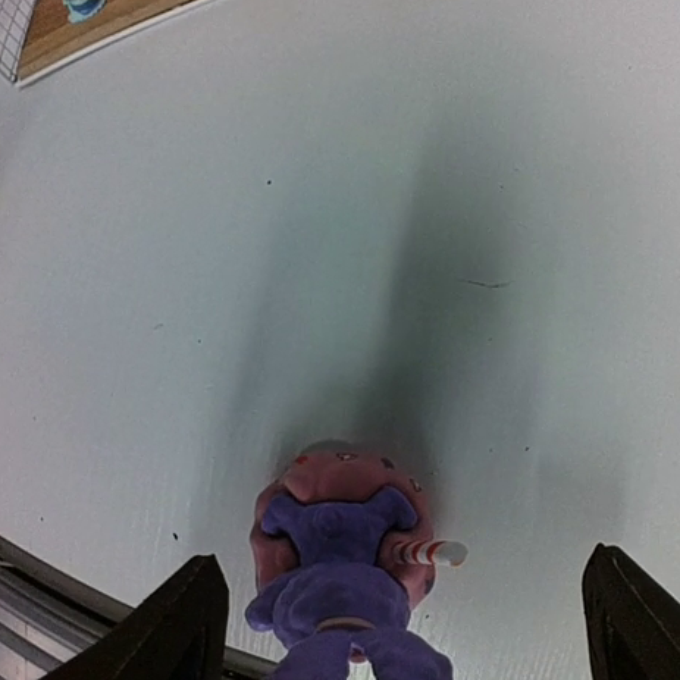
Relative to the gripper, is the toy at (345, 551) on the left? yes
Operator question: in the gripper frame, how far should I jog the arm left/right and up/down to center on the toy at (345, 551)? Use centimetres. 1.5 to the left and 2.2 down
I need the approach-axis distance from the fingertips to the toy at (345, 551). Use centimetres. 2.7
